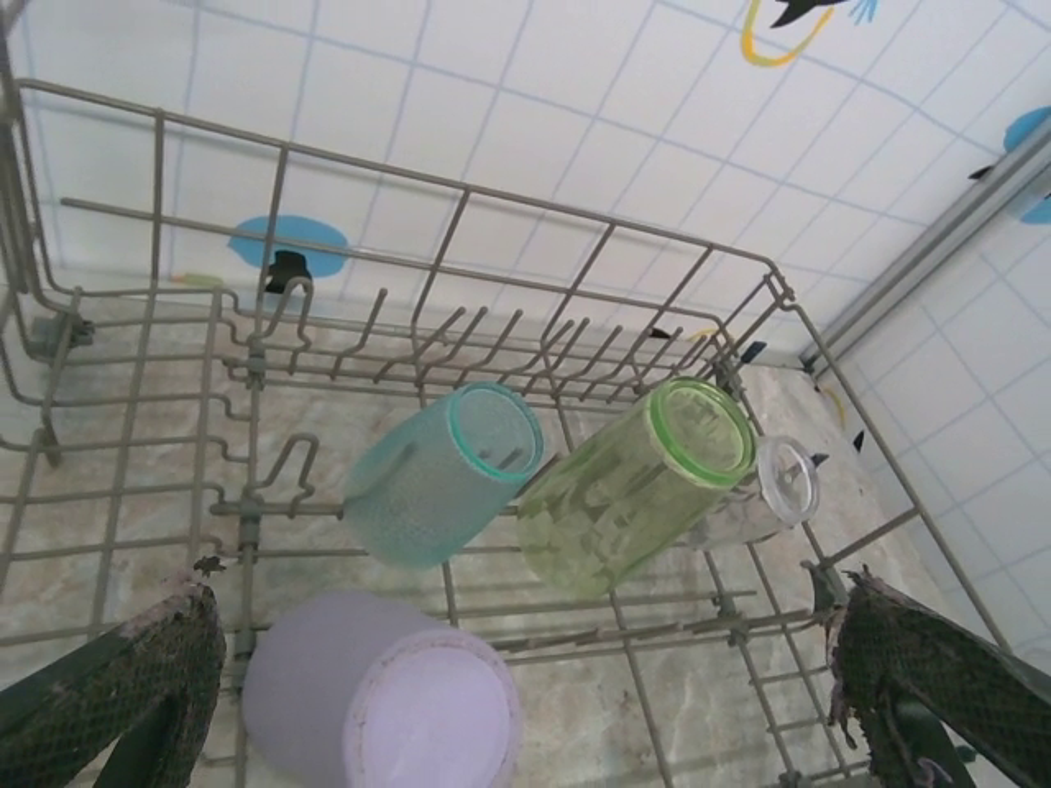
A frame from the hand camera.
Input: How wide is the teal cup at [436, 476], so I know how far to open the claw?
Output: The teal cup at [436, 476]: about 6.7 centimeters.
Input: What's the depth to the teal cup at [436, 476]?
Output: Around 30.4 centimeters.
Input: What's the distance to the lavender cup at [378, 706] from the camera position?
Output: That's 19.5 centimeters.
